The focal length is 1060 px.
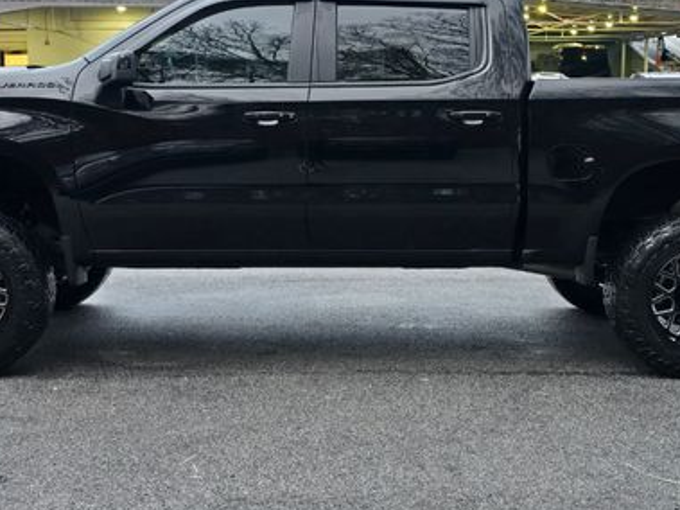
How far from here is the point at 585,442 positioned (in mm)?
4491

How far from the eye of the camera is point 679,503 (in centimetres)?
386

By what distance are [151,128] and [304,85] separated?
0.79 meters

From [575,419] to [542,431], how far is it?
0.82ft

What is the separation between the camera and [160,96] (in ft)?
17.3

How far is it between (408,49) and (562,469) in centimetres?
229

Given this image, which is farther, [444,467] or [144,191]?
[144,191]

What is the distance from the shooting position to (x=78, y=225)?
5379 mm

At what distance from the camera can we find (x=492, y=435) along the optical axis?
4586mm

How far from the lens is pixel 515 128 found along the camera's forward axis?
525 centimetres

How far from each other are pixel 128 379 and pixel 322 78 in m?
1.82

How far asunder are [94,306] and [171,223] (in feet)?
7.04

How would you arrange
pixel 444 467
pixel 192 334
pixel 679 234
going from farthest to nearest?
1. pixel 192 334
2. pixel 679 234
3. pixel 444 467

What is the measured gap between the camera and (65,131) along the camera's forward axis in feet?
17.3

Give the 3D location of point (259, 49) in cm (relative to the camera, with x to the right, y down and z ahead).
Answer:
(-41, -105, 536)

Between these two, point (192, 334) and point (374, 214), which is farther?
point (192, 334)

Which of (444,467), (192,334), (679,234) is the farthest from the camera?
(192,334)

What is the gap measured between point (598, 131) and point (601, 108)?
0.12 meters

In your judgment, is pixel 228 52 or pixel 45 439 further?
pixel 228 52

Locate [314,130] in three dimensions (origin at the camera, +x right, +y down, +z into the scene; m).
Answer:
(-0.12, -0.62, 5.23)

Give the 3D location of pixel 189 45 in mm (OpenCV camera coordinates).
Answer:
(-770, -1067, 5371)

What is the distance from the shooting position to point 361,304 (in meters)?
7.31

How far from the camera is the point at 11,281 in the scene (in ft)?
17.4
